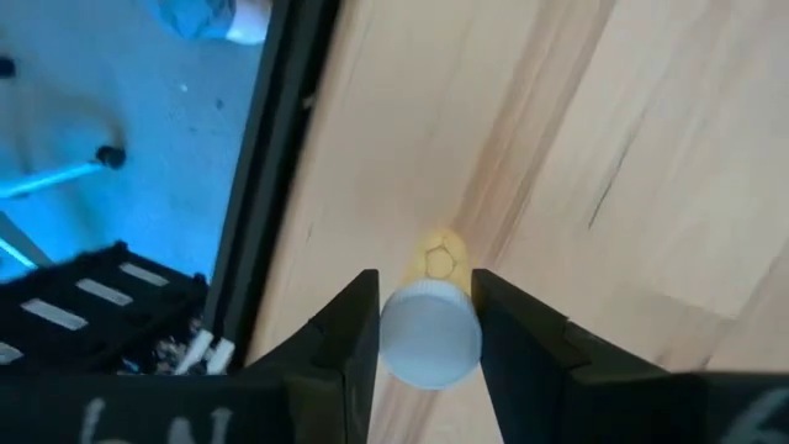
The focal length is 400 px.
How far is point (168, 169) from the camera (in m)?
1.134
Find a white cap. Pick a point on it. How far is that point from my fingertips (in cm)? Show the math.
Where the fingertips would meet: pixel (432, 290), depth ~ 10.9 cm
White cap: pixel (432, 333), depth ~ 9.3 cm
Forward = object depth - fingertip depth = 9.3 - 10.9 = -1.6 cm
Right of the fingertips ~ -0.2 cm
Down from the fingertips ~ 0.7 cm
Total distance = sqrt(forward**2 + right**2 + down**2) = sqrt((-1.6)**2 + (-0.2)**2 + 0.7**2) = 1.8 cm
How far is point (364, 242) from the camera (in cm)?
17.8
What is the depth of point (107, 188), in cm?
119.1
